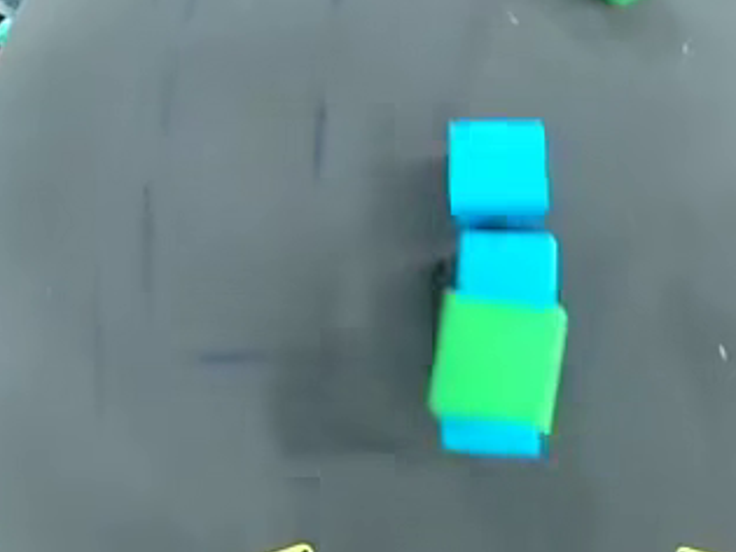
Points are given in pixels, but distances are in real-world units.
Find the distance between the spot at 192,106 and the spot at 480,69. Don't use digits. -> one hundred thirty-one millimetres
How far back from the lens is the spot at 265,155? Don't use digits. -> two hundred two millimetres
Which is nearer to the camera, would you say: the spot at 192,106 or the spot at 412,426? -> the spot at 412,426
